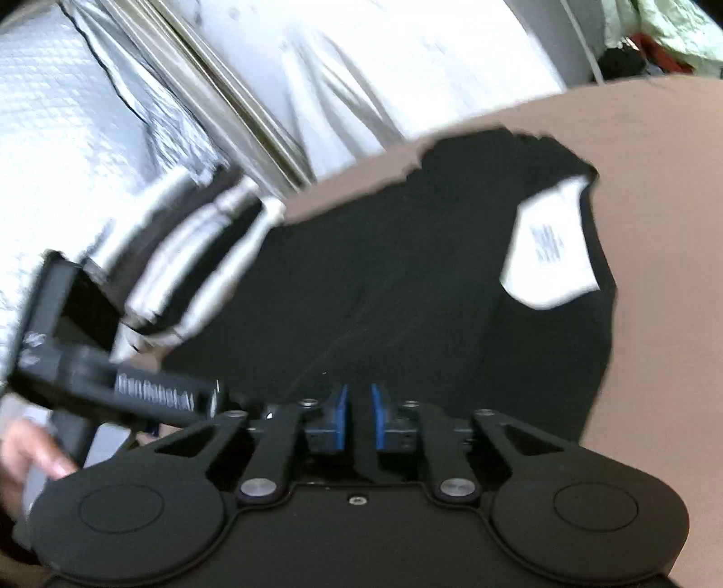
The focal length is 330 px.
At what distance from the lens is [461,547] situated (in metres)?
0.042

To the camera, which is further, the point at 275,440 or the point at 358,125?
the point at 358,125

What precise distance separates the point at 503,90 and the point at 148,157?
3.969 ft

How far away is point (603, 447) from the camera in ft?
0.367

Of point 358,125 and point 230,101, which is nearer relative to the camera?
point 358,125

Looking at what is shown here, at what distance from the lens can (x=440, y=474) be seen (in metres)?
0.060

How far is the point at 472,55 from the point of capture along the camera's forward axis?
56.4 cm

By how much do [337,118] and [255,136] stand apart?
0.524 meters

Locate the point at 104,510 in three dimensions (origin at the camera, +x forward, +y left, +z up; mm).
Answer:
(40, 46, -36)

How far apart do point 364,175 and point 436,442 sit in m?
0.633

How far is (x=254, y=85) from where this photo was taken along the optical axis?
3.944 ft

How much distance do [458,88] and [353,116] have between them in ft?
1.063

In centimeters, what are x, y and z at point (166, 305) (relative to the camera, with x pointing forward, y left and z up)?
(52.2, 33.2, 1.9)

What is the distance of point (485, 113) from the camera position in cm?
53.6

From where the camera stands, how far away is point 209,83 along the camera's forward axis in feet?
3.490

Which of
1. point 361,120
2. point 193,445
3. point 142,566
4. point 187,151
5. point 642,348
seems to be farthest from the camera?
point 187,151

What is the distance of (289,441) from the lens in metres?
0.075
